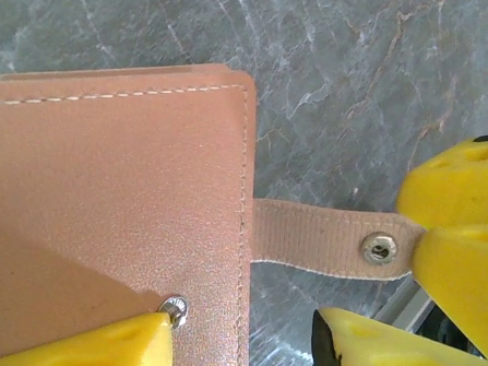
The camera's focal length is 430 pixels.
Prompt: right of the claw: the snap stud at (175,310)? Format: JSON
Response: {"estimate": false}

